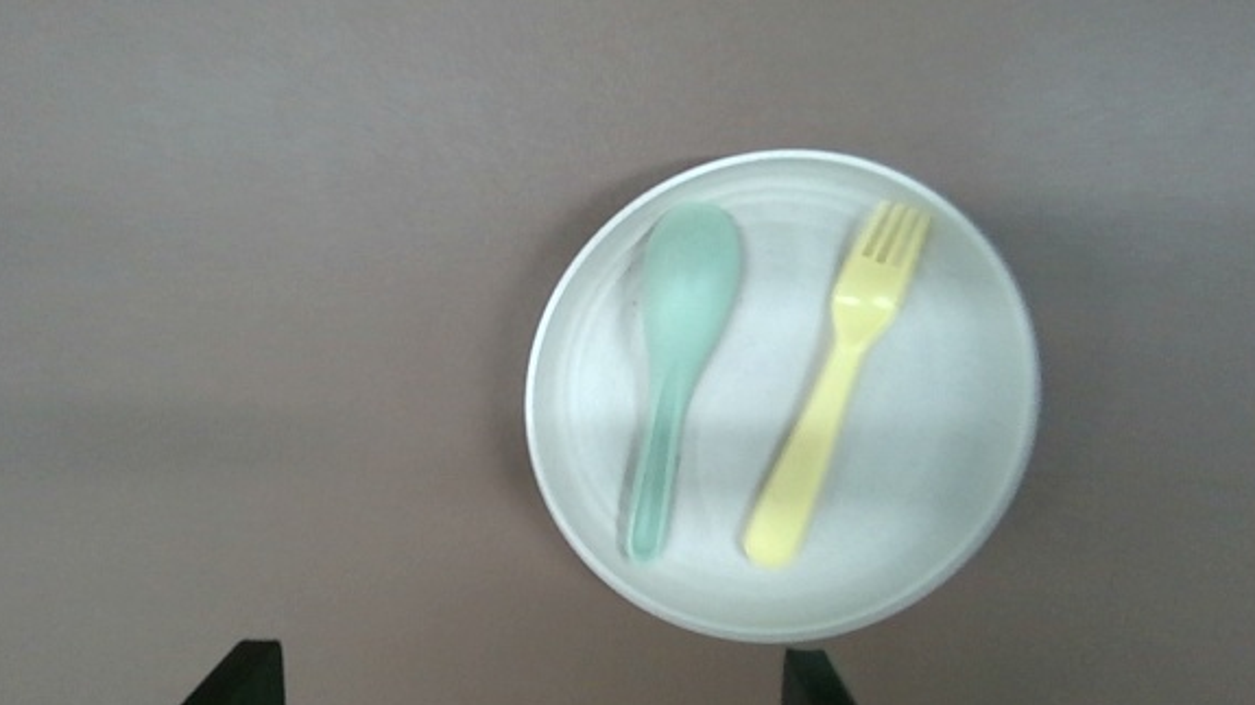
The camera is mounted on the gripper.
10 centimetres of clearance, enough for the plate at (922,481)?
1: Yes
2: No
2

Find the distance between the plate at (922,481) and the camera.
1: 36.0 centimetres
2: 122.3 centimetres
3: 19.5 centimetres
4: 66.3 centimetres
1

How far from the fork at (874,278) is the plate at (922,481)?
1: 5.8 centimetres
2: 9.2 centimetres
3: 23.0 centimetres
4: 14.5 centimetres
2

